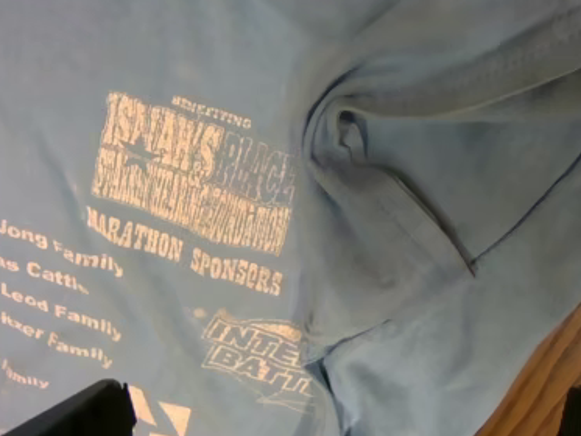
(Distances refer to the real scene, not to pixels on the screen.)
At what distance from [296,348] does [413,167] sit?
10.5 centimetres

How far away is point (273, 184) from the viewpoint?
0.207m

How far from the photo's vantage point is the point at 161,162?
0.220m

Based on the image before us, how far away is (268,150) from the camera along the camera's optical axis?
20.2cm

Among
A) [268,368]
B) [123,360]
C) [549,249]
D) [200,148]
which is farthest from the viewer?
[123,360]

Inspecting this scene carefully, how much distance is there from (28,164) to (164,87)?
0.272ft

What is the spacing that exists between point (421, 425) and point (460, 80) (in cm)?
16.0

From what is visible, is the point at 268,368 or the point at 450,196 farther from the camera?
the point at 268,368

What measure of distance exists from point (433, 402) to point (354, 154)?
0.122 meters

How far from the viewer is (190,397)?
273 mm

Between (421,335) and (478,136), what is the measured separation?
9.0 centimetres

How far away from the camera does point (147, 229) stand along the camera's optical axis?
237mm

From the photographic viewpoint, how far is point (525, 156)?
17.1cm

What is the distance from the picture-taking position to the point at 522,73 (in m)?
0.159

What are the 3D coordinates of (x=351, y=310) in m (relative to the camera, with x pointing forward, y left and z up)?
(0.219, -0.027, -0.041)

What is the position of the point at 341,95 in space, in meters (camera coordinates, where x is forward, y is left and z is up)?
(0.184, -0.019, 0.044)

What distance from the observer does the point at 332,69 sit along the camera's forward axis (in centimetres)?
18.1

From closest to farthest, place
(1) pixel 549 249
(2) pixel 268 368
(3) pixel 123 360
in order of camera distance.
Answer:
(1) pixel 549 249 < (2) pixel 268 368 < (3) pixel 123 360

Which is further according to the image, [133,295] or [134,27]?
[133,295]

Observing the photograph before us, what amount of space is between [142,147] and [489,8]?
145 mm

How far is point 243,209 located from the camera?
21.7 centimetres

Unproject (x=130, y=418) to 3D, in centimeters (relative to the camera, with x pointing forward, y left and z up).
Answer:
(9.8, 3.0, -3.8)

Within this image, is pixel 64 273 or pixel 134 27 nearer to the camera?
pixel 134 27
